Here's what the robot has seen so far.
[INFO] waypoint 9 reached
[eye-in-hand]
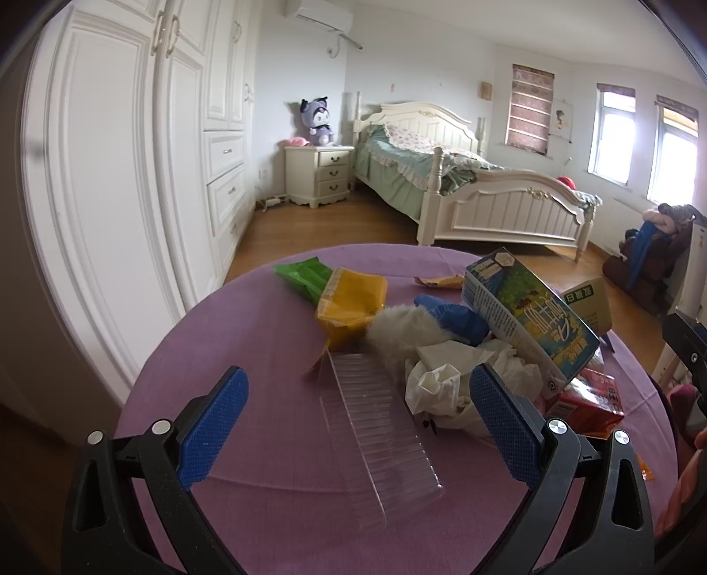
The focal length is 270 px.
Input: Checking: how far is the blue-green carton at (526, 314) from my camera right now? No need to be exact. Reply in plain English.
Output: It's about 7 in away.
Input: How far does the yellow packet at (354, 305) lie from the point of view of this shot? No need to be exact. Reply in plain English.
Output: The depth is 10 in.
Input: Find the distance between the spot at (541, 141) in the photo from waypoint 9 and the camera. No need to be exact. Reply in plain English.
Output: 110 in or so.
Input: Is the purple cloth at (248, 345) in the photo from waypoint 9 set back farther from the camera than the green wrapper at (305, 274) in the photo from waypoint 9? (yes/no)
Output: No
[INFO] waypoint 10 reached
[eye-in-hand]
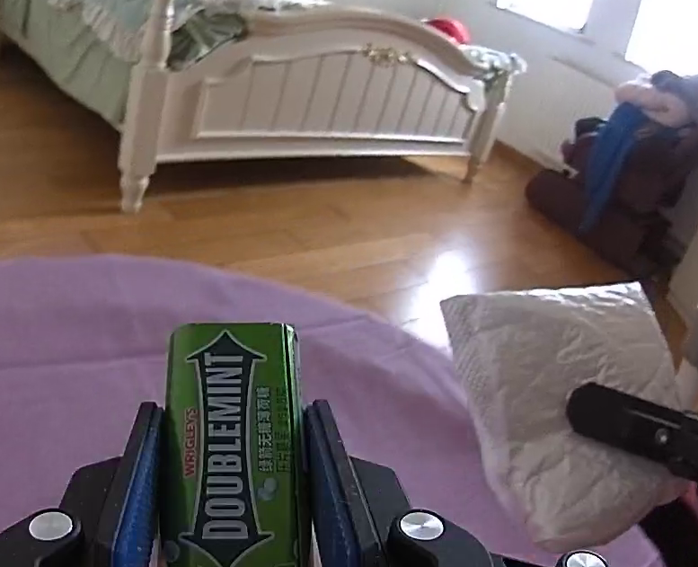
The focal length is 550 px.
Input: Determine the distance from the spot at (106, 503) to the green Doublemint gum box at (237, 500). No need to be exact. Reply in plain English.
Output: It comes to 1 in.
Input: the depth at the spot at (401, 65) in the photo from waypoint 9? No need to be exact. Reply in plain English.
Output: The camera is 98 in from the spot at (401, 65) in the photo from waypoint 9.
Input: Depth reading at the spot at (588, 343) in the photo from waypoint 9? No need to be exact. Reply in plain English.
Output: It's roughly 6 in from the lens.
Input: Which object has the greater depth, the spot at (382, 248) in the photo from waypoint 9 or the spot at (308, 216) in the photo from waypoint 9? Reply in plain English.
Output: I think the spot at (308, 216) in the photo from waypoint 9.
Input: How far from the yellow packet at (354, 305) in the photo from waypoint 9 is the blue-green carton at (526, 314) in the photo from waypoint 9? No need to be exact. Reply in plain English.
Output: It's about 6 in.
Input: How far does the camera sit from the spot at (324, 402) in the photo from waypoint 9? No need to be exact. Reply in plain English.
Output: Its depth is about 7 in.
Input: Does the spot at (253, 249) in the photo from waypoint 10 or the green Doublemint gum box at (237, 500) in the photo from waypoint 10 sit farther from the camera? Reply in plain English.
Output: Looks like the spot at (253, 249) in the photo from waypoint 10.
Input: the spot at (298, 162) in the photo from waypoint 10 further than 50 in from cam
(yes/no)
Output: Yes
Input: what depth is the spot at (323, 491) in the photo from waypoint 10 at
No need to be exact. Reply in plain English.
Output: Approximately 4 in.
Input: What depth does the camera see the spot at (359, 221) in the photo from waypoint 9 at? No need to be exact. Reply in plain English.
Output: It's roughly 87 in from the lens.
